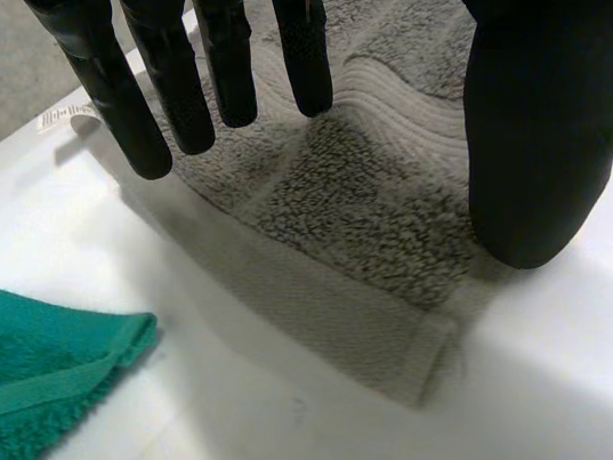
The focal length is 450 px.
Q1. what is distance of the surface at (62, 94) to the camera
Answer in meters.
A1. 0.550 meters

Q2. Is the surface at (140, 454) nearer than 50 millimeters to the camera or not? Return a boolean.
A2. false

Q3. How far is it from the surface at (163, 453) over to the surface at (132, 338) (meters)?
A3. 0.037 meters

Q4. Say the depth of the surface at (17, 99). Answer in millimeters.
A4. 525 millimeters

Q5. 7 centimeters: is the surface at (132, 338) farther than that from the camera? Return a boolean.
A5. true

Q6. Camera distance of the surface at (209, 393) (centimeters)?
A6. 11.3 centimeters

